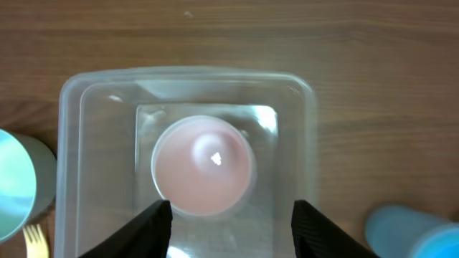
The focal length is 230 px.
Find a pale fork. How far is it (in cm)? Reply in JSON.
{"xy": [36, 240], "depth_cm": 26.9}
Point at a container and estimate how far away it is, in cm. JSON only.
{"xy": [122, 104], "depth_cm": 23.2}
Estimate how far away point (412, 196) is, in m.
0.24
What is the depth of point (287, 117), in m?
0.25
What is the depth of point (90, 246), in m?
0.19
